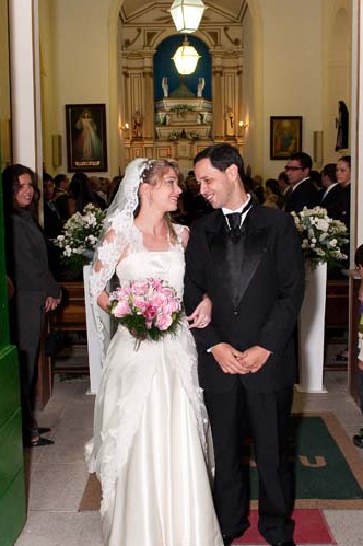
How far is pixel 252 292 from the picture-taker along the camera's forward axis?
11.9ft

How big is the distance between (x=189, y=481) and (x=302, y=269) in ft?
3.87

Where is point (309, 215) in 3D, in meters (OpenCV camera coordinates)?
(1.16, -0.52, 6.74)

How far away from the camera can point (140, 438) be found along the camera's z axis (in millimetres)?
3721

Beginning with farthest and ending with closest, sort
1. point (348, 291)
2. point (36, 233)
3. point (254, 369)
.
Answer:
point (348, 291) → point (36, 233) → point (254, 369)

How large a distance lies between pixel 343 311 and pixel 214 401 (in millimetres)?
3727

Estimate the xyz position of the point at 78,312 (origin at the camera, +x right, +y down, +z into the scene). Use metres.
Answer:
(-1.00, 0.38, 7.22)

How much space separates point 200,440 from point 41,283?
2.28 m

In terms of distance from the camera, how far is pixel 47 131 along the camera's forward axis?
14.4m

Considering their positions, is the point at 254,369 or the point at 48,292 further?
the point at 48,292

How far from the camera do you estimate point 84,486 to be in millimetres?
4843

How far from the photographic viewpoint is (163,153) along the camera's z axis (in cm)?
2351

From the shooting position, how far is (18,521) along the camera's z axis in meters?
4.01

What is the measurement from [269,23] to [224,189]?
43.3 feet

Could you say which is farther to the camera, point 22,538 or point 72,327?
point 72,327

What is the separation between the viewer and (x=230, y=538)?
389 cm

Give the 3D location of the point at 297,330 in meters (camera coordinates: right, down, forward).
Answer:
(1.11, 0.55, 7.12)

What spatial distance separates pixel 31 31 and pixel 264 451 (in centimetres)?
420

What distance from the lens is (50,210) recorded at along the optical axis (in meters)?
8.50

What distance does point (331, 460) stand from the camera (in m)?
5.27

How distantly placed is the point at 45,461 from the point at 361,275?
8.76 feet

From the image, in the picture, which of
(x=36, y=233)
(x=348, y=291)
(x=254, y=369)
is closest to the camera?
(x=254, y=369)
